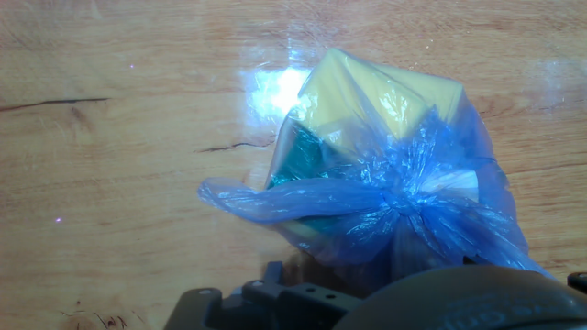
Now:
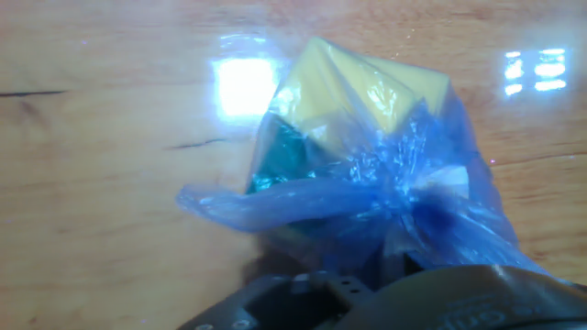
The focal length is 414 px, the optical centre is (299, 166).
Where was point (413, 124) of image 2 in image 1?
[422, 129]
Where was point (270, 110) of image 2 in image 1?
[289, 116]
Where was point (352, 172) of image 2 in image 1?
[363, 174]
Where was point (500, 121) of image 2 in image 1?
[519, 129]
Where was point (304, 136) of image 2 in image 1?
[320, 140]
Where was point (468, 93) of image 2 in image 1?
[486, 101]
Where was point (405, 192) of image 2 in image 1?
[413, 194]
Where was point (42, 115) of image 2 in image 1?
[89, 120]
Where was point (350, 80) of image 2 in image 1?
[364, 88]
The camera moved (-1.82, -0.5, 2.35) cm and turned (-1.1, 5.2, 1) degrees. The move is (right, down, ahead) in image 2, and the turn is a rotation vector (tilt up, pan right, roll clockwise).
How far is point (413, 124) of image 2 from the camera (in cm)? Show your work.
Same point in image 1: (422, 129)
Lens distortion: small
With the camera's turn undone = (422, 129) rotated by (1.1, -5.2, -1) degrees = (382, 120)
Parallax in x = 382 - 413 = -31 px
Pixels from centre = 382 - 299 = 83 px
Depth = (focal length * move right - pixels from centre * move ahead) / parallax = (414 * (-1.82) - 83 * 2.35) / (-31) = (-753.48 - 195.05) / (-31) = -948.53 / (-31) = 30.6 cm
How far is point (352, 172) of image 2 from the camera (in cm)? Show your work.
Same point in image 1: (363, 174)
Lens distortion: small
With the camera's turn undone = (363, 174) rotated by (1.1, -5.2, -1) degrees = (325, 165)
Parallax in x = 325 - 352 = -27 px
Pixels from centre = 325 - 299 = 26 px
Depth = (focal length * move right - pixels from centre * move ahead) / parallax = (414 * (-1.82) - 26 * 2.35) / (-27) = (-753.48 - 61.1) / (-27) = -814.58 / (-27) = 30.2 cm
